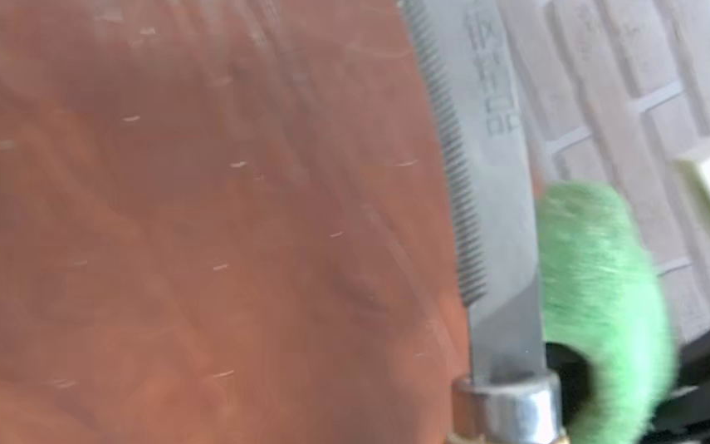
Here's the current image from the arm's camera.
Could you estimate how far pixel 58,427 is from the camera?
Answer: 18.8 cm
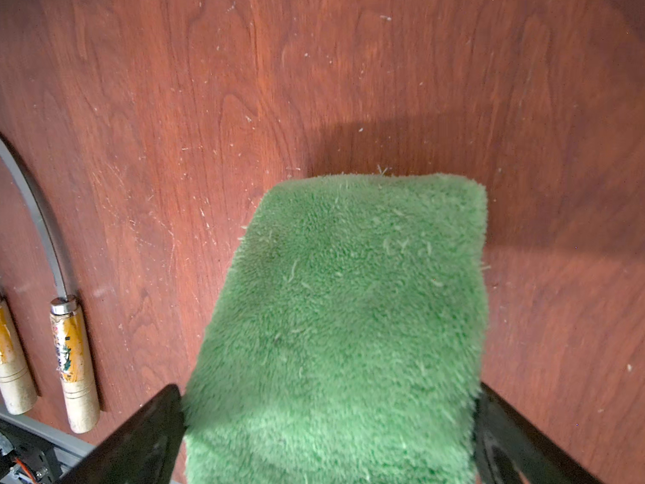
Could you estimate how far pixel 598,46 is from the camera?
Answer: 10.1 cm
